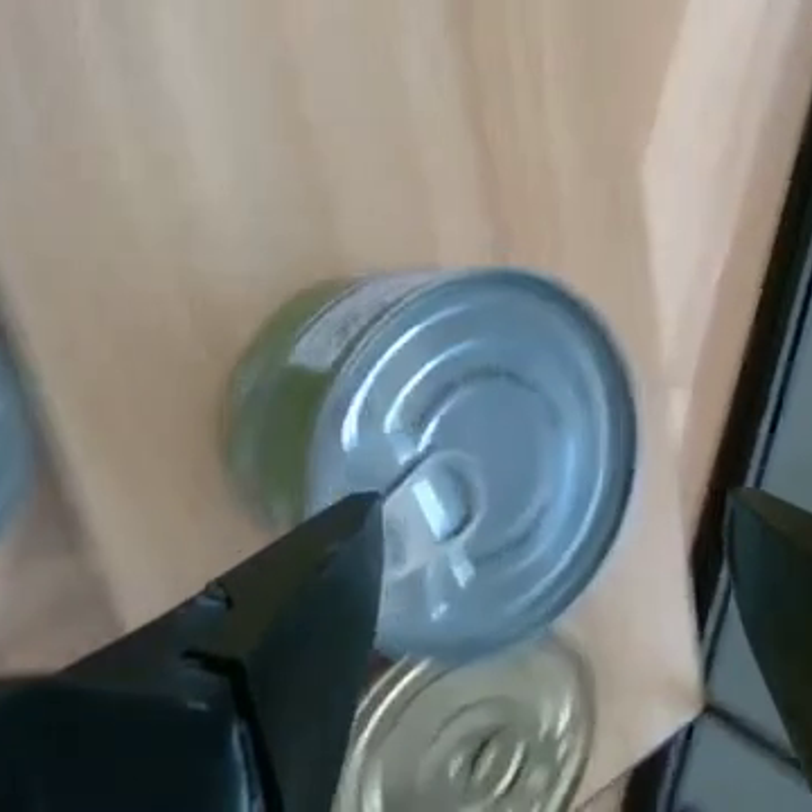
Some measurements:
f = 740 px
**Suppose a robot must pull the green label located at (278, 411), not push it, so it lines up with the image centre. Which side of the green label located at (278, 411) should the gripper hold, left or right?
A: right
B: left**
A

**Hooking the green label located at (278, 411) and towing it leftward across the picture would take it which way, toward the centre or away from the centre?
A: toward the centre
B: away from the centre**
B

